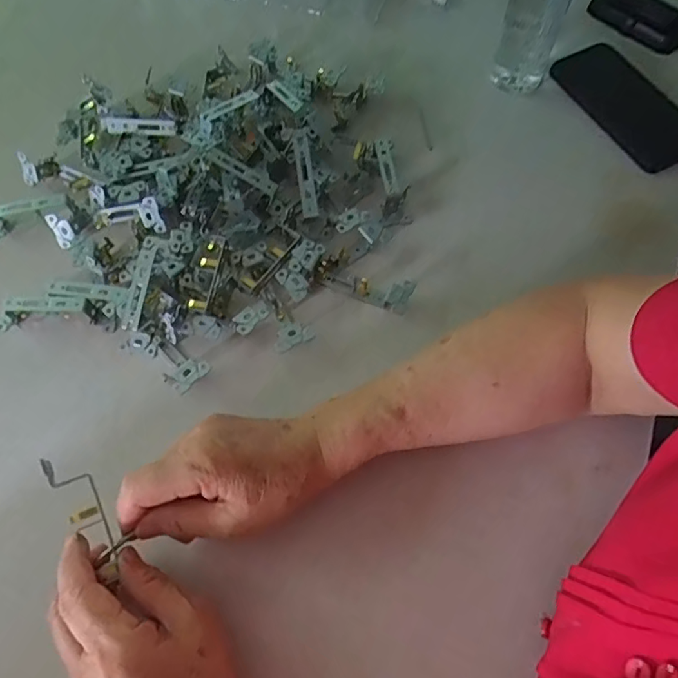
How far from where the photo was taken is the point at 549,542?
365 millimetres

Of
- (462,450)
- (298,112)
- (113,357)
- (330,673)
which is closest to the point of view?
(330,673)

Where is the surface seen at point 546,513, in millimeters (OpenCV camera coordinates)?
(152, 128, 373)

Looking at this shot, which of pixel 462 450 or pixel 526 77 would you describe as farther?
pixel 526 77

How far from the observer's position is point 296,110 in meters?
0.51

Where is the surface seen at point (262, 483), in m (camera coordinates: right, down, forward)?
(-0.048, 0.092, 0.321)

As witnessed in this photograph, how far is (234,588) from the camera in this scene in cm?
34.7

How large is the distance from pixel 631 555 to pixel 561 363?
128mm

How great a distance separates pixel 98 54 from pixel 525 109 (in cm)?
50.1

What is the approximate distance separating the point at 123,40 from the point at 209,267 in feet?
1.26

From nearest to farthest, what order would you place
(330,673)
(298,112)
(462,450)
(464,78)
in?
(330,673)
(462,450)
(298,112)
(464,78)

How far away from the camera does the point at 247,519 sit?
320 mm

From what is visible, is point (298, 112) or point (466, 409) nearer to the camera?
point (466, 409)

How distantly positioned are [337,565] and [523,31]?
56.8 cm

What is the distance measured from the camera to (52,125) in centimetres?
56.2

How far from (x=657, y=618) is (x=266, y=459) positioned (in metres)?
0.23

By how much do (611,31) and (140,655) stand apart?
0.80 metres

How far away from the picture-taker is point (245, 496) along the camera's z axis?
31.9 cm

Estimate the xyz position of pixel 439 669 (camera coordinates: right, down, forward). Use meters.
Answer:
(0.067, 0.218, 0.334)

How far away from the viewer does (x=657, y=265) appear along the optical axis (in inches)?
20.58

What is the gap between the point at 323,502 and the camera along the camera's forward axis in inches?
14.63

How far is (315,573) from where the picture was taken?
356mm

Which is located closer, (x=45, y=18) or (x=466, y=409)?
(x=466, y=409)
